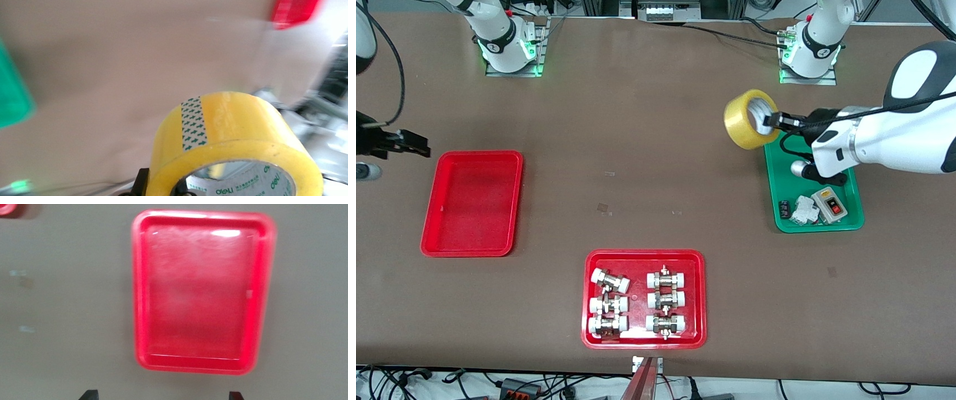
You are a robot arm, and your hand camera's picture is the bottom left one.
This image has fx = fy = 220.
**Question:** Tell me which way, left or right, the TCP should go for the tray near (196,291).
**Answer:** right

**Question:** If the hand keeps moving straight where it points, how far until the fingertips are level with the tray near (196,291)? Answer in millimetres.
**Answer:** roughly 318 millimetres

